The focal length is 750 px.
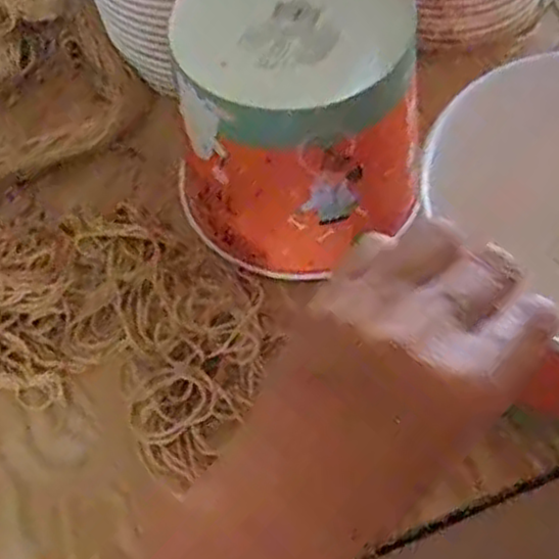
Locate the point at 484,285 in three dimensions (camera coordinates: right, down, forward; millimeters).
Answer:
(71, 2, 258)

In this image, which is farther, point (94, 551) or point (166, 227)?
point (166, 227)

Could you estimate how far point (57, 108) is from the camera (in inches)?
20.91

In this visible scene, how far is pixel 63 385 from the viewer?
0.45 m

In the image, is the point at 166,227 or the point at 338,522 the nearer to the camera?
the point at 338,522

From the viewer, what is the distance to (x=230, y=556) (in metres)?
0.40

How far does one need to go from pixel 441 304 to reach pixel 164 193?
0.28m

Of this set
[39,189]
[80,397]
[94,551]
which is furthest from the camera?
[39,189]

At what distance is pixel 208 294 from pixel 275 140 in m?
0.11

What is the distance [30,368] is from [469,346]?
29.2 centimetres

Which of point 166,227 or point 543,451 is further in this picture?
point 166,227

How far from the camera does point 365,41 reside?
39.2cm

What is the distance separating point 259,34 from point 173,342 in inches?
6.97

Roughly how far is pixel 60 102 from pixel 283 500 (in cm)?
31.8

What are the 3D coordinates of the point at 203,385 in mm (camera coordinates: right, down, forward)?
(-43, 60, 425)

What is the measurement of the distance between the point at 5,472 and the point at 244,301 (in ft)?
0.54

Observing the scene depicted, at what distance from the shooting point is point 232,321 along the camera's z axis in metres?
0.44

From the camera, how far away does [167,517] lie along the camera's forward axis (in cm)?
40.5

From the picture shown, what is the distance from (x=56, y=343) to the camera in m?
0.45

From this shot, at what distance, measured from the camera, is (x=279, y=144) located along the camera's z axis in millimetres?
385

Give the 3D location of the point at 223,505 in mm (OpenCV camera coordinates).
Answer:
(-30, 122, 408)

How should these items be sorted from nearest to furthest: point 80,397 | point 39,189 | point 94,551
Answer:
point 94,551 → point 80,397 → point 39,189

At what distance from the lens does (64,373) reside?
0.45m
